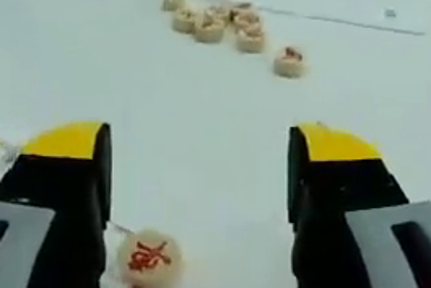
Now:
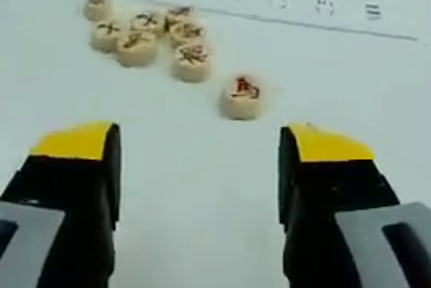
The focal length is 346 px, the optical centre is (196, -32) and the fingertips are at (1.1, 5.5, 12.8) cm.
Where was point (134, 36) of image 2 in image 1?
[207, 20]
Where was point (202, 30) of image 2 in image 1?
[260, 18]
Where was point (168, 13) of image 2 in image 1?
[232, 7]
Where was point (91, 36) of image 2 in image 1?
[173, 21]
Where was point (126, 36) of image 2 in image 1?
[201, 20]
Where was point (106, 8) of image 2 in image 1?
[182, 3]
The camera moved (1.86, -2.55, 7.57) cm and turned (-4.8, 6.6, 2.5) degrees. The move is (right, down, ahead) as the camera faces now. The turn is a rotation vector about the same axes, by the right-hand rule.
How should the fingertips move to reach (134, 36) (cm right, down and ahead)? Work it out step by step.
Same point in image 1: (207, 20)
Lens distortion: small
With the camera's turn undone = (207, 20) rotated by (4.8, -6.6, -2.5) degrees = (169, -9)
Parallax in y = -9 - 36 = -45 px
Pixels from centre = -9 - (-32) = 23 px
Depth = (focal length * move down - pixels from centre * move ahead) / parallax = (346 * (-2.55) - 23 * 7.57) / (-45) = (-882.3 - 174.11) / (-45) = -1056.41 / (-45) = 23.5 cm
Right of the camera: about -4.4 cm
Down from the camera: about 4.8 cm
From the fingertips = (right, down, depth) - fingertips = (-4.4, 4.8, 23.5) - (1.1, 5.5, 12.8) = (-5.5, -0.7, 10.7) cm
Between the fingers? no
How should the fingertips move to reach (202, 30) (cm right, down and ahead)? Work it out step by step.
Same point in image 1: (260, 18)
Lens distortion: small
With the camera's turn undone = (260, 18) rotated by (4.8, -6.6, -2.5) degrees = (221, -14)
Parallax in y = -14 - 30 = -44 px
Pixels from centre = -14 - (-32) = 18 px
Depth = (focal length * move down - pixels from centre * move ahead) / parallax = (346 * (-2.55) - 18 * 7.57) / (-44) = (-882.3 - 136.26) / (-44) = -1018.56 / (-44) = 23.1 cm
Right of the camera = (x - centre x) * depth / focal length = (202 - 196) * 23.1 / 346 = 0.4 cm
Down from the camera = (y - centre y) * depth / focal length = (30 - (-32)) * 23.1 / 346 = 4.1 cm
From the fingertips = (right, down, depth) - fingertips = (0.4, 4.1, 23.1) - (1.1, 5.5, 12.8) = (-0.7, -1.4, 10.3) cm
Between the fingers? no
